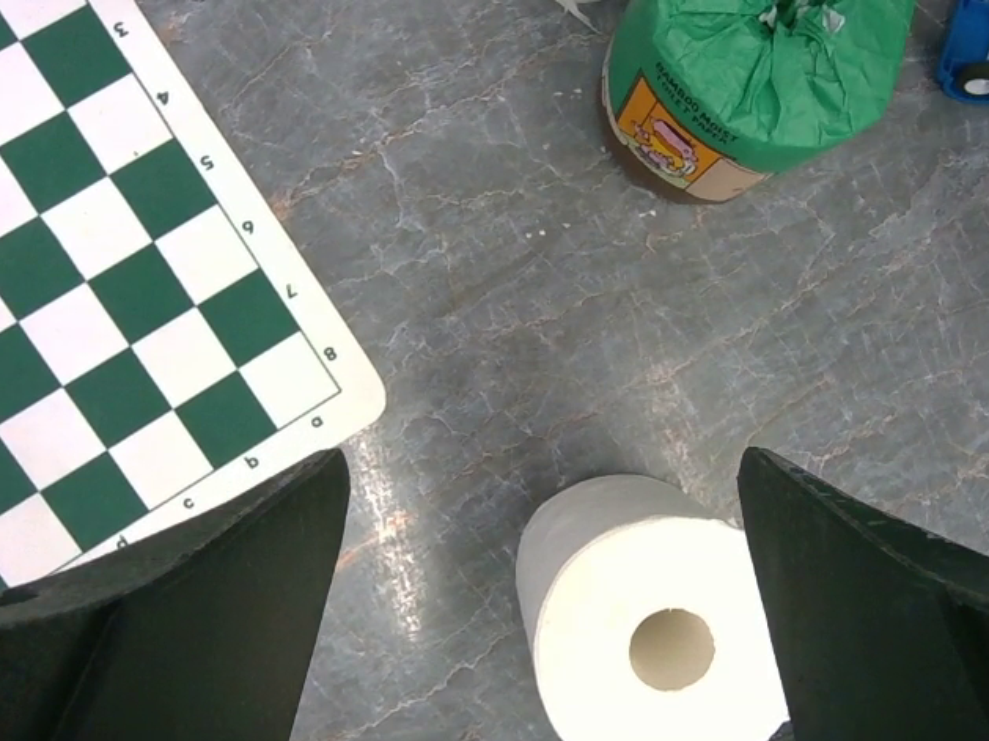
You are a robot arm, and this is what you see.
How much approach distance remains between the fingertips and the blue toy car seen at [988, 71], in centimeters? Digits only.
27.3
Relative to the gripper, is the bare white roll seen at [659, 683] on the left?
no
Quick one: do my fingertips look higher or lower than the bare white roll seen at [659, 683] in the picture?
higher
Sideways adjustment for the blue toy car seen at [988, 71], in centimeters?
right: 23.5
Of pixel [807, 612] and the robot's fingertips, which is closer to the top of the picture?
the robot's fingertips
